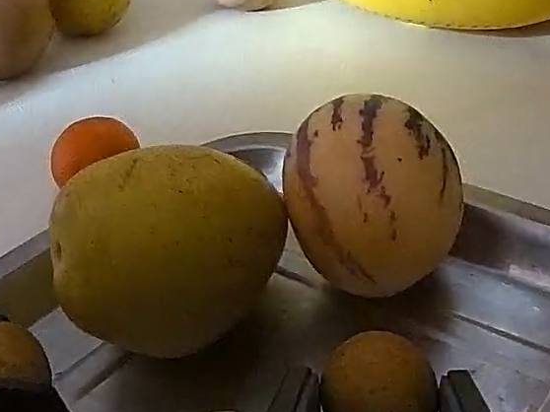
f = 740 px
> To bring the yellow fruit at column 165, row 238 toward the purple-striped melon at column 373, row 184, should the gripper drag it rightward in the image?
yes
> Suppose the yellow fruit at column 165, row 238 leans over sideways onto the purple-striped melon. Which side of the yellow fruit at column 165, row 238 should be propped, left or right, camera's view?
right
